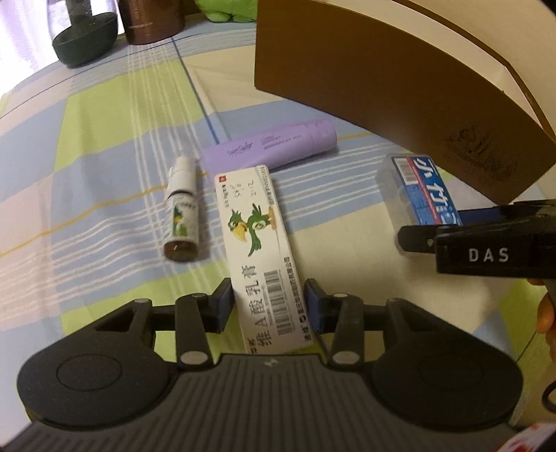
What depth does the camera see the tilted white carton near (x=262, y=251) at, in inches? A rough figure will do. 6 inches.
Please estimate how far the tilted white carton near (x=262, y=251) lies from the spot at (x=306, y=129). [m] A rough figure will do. 0.11 meters.
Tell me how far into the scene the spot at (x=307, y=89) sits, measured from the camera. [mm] 237 millimeters.
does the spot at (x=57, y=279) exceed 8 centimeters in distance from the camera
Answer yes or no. Yes.
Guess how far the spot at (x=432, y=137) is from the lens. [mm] 213 millimeters.
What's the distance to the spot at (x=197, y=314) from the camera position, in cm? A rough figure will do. 9 centimeters.
